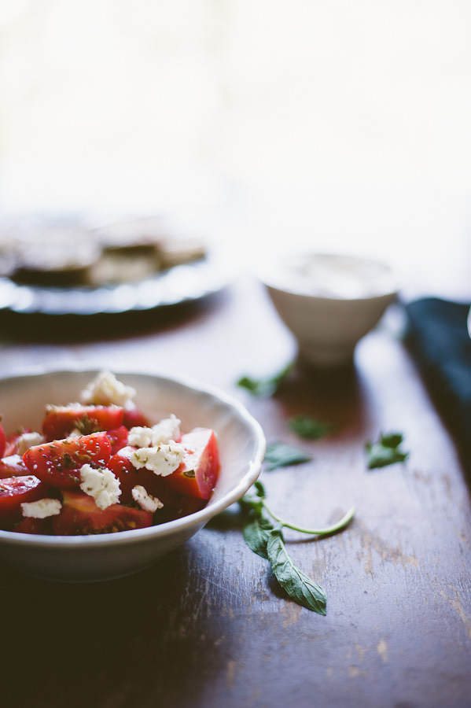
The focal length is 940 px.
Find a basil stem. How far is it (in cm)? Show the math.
Location: (315, 531)
Edges: (266, 512), (347, 525)
Size in pixels = sqrt((347 - 266)^2 + (525 - 512)^2) = 82 px
Physical size ≈ 4.5 cm
Depth = focal length * physical size / size in pixels = 940 * 4.5 / 82 = 51.6 cm
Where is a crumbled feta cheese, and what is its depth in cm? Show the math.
Location: (157, 458)
Edges: (121, 453), (182, 457)
Size in pixels = sqrt((182 - 121)^2 + (457 - 453)^2) = 61 px
Physical size ≈ 3.0 cm
Depth = focal length * physical size / size in pixels = 940 * 3.0 / 61 = 46.2 cm
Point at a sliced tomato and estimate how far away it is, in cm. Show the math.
Location: (95, 517)
Edges: (54, 516), (152, 519)
Size in pixels = sqrt((152 - 54)^2 + (519 - 516)^2) = 98 px
Physical size ≈ 4.6 cm
Depth = focal length * physical size / size in pixels = 940 * 4.6 / 98 = 44.1 cm
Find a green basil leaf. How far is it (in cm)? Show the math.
Location: (293, 576)
Edges: (269, 532), (321, 613)
Size in pixels = sqrt((321 - 269)^2 + (613 - 532)^2) = 96 px
Physical size ≈ 4.8 cm
Depth = focal length * physical size / size in pixels = 940 * 4.8 / 96 = 47.0 cm
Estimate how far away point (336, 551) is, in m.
0.502
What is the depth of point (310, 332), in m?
0.693
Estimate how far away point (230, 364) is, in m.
0.729
